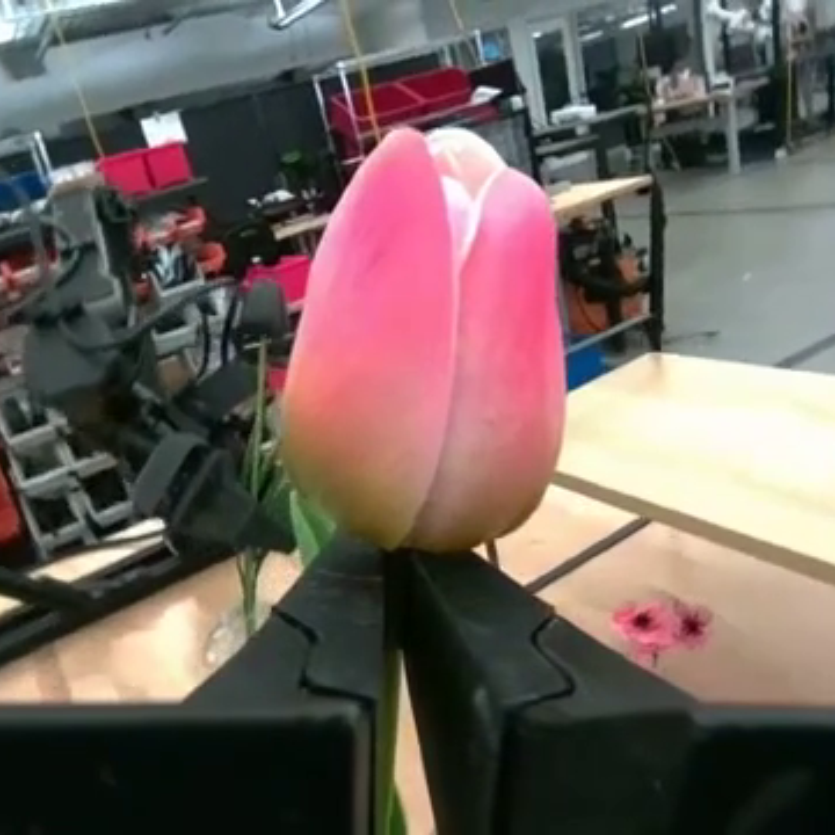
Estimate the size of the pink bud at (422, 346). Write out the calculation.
Actual size: about 4.9 cm
Edge pixels: (422, 133), (422, 548)
Size in the image = 548 - 133 = 415 px
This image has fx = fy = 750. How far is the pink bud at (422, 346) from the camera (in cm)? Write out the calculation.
Depth = focal length * actual size / size in the image = 750 * 4.9 / 415 = 8.9 cm
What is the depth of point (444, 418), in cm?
8.4
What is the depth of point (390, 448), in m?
0.09
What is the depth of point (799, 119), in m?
5.38
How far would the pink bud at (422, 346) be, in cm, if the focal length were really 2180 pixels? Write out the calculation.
Depth = focal length * actual size / size in the image = 2180 * 4.9 / 415 = 25.7 cm
